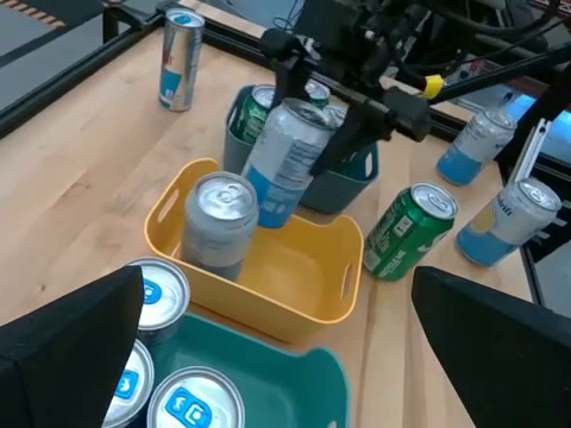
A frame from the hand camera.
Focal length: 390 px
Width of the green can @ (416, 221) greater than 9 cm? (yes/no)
no
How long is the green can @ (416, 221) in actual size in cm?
12.7 cm
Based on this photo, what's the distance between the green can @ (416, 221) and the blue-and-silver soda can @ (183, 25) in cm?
38.6 cm
